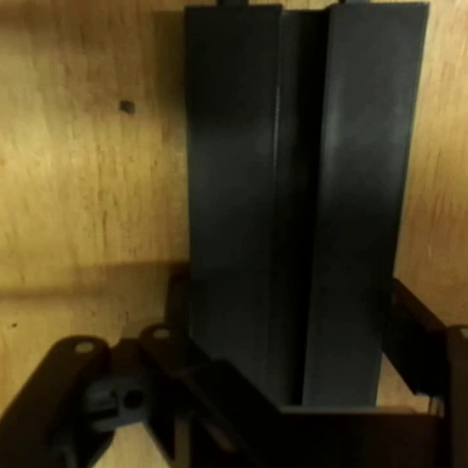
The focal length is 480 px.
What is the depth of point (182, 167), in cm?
15.2
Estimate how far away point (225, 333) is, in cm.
15.5
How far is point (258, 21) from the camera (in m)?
0.122
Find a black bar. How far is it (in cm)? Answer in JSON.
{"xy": [375, 31], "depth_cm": 12.3}
